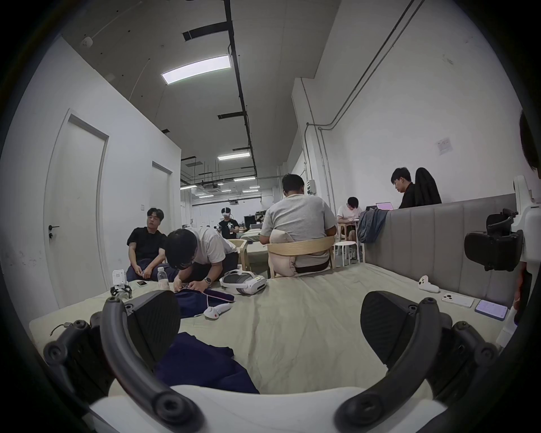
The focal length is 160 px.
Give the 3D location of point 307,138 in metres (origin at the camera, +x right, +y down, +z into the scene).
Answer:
(1.057, -2.234, 4.163)

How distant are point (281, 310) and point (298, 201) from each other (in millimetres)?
786

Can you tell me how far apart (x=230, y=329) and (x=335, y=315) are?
40.0cm

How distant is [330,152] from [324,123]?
3.022ft

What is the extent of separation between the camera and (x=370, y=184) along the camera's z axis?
266.5 cm

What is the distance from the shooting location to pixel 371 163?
2523 mm

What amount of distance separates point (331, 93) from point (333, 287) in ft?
14.973

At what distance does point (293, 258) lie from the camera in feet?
3.589

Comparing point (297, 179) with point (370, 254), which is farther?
point (297, 179)

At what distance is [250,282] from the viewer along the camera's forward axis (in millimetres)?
834

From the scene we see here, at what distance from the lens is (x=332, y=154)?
12.456 ft

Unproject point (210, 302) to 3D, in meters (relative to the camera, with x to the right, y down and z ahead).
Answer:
(-0.287, 0.405, 0.662)

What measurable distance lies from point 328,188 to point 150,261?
3869 mm

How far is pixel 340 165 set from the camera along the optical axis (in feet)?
12.316

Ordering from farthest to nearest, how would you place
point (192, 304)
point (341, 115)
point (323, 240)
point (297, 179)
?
point (341, 115) > point (297, 179) > point (323, 240) > point (192, 304)

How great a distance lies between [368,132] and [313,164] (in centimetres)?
189.6

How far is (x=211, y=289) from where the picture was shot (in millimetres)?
930

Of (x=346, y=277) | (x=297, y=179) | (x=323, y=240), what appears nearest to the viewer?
(x=346, y=277)

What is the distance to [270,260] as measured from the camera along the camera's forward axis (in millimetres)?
1263

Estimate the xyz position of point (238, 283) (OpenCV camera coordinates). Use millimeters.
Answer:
(-182, 379, 849)

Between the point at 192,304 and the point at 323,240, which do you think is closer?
the point at 192,304

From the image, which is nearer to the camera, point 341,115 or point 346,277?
point 346,277

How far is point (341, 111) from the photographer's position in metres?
3.070
